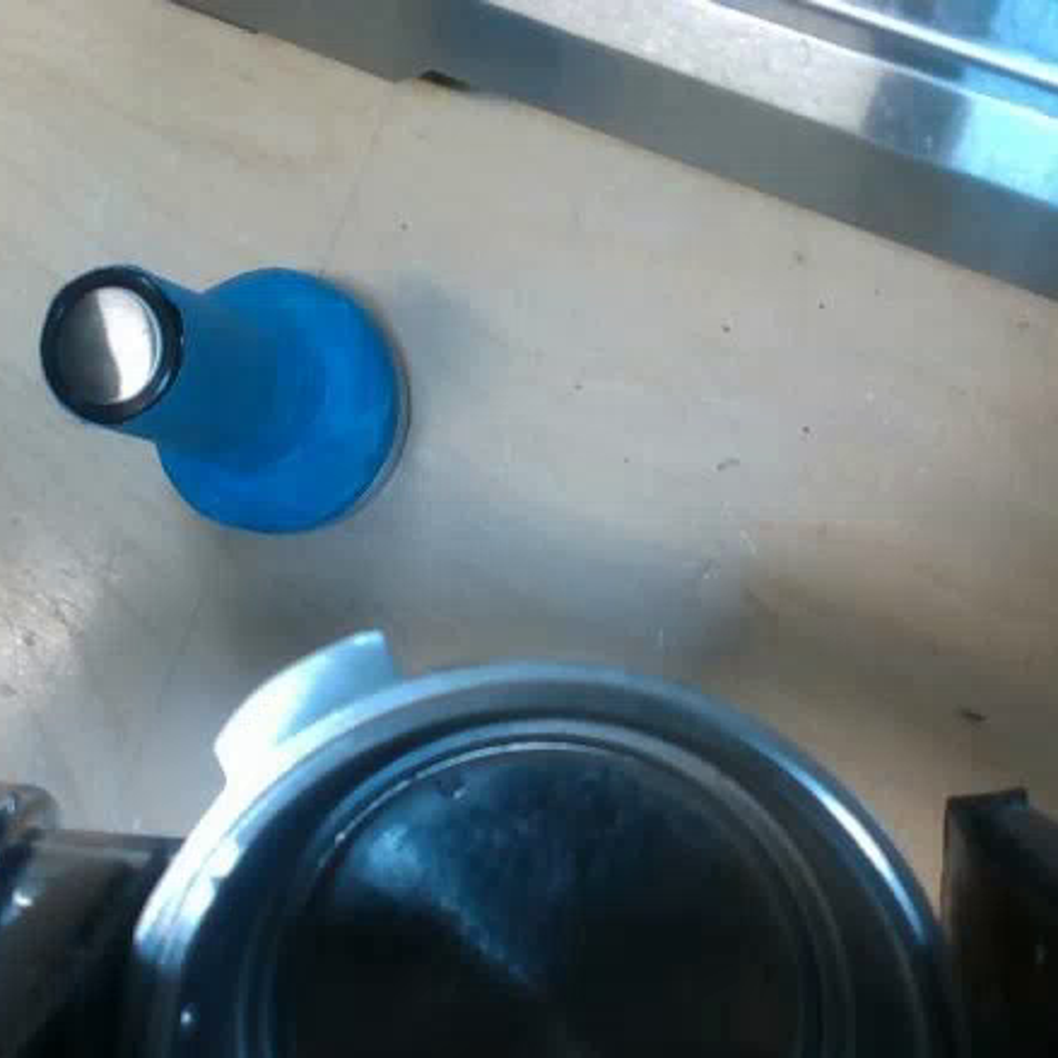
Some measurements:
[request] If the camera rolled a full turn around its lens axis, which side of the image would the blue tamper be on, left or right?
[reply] left
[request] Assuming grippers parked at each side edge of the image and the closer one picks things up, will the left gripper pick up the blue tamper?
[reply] yes
